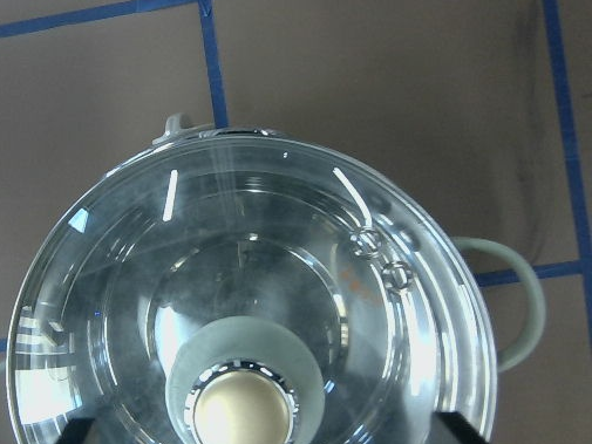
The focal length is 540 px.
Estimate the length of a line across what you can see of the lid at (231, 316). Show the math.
Real span ≈ 23.3 cm
Edge pixels: (14, 316), (487, 316)
Span in the image = 487 − 14 = 473 px
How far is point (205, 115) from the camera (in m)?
0.403
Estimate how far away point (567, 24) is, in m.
0.381
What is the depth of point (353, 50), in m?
0.393
